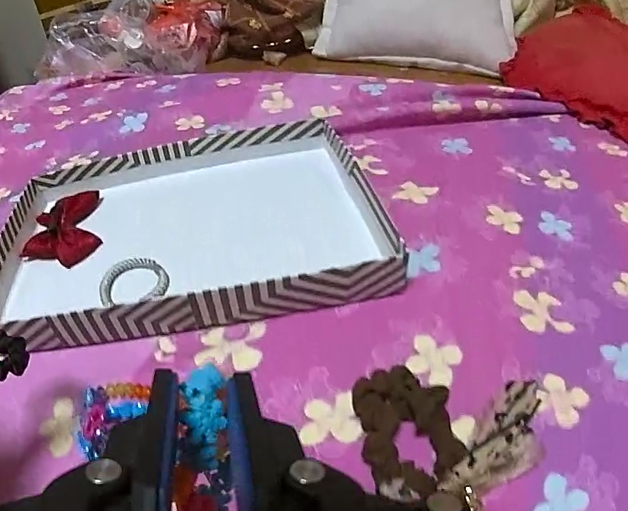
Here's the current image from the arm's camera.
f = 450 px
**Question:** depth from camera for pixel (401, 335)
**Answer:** 0.292 m

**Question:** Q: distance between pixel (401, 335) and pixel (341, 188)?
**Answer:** 0.177 m

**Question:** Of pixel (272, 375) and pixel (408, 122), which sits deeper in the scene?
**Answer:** pixel (408, 122)

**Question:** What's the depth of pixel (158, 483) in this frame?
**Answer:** 0.069 m

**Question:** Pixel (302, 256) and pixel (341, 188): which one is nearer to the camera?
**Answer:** pixel (302, 256)

